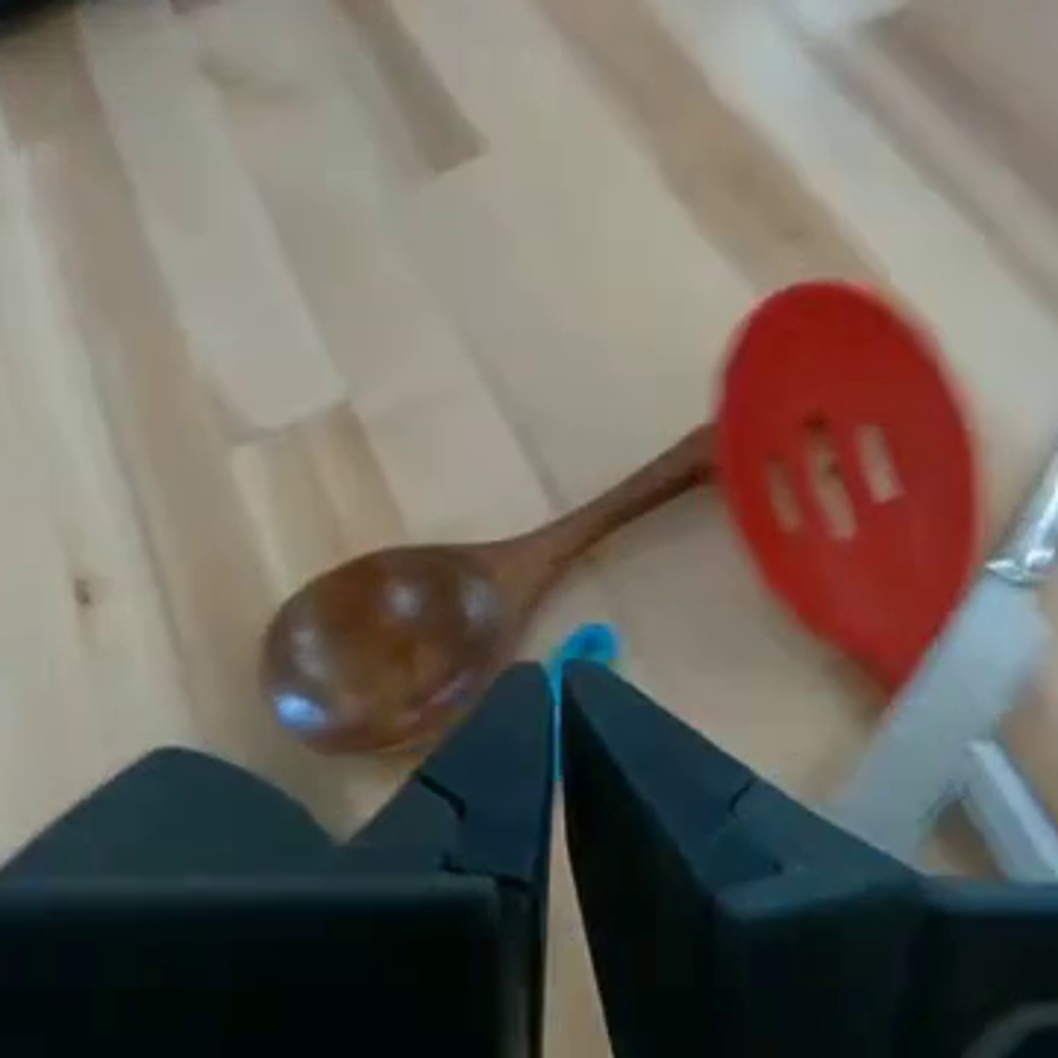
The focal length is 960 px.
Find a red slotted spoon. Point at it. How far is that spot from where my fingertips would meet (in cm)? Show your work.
Where the fingertips would meet: at (561, 704), depth ≈ 11.0 cm
Red slotted spoon: at (841, 436), depth ≈ 26.1 cm
Ahead = object depth - fingertip depth = 26.1 - 11.0 = 15.1 cm
Right of the fingertips ≈ 9.1 cm
Down from the fingertips ≈ -4.7 cm
Distance = sqrt(ahead^2 + right^2 + down^2) = sqrt(15.1^2 + 9.1^2 + (-4.7)^2) = 18.2 cm
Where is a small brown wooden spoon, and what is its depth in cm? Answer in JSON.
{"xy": [392, 636], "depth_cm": 25.2}
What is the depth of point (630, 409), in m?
0.302
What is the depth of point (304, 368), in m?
0.329
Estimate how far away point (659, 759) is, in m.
0.078
